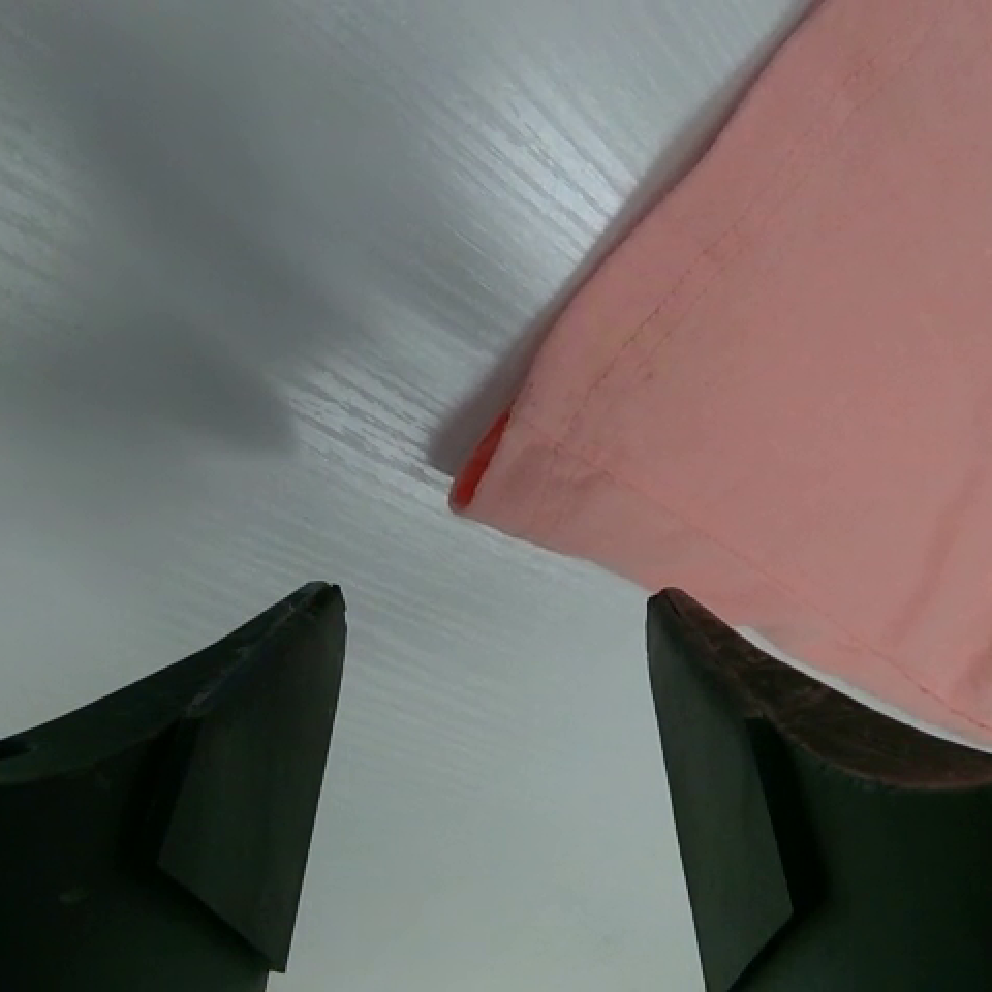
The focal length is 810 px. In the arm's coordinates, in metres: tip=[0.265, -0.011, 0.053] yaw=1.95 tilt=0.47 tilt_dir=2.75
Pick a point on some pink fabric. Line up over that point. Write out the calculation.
Pink fabric: at (860, 401)
Where the gripper would land: (441, 491)
Offset right in the picture ≈ 0.113 m
Offset up in the picture ≈ 0.003 m
Picture right, in the arm's axes = (cos(yaw), sin(yaw)) = (cos(1.95), sin(1.95)) = (-0.370, 0.929)
Picture up, in the arm's axes = (-sin(yaw), cos(yaw)) = (-0.929, -0.370)
Move = offset right * picture right + offset up * picture up = 0.113 * (-0.370, 0.929) + 0.003 * (-0.929, -0.370) = (-0.045, 0.104) m
Goal = tip + move = (0.265, -0.011) + (-0.045, 0.104) = (0.220, 0.093) m
Distance to move = sqrt((-0.045)^2 + 0.104^2) = 0.113 m
Lined up already (within 0.02 m)? 0.113 >= 0.02, so no
